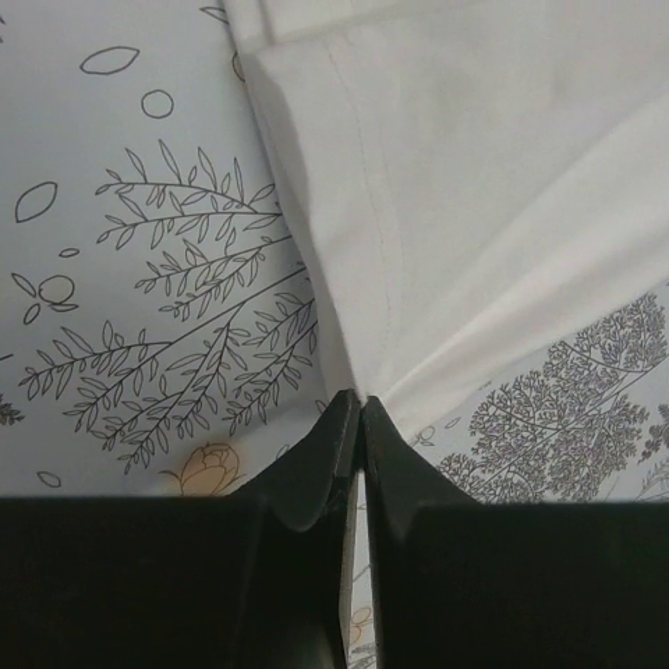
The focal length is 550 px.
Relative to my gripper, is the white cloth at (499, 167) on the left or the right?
Right, no doubt.
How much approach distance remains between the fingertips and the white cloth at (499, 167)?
Around 5.9 cm forward.
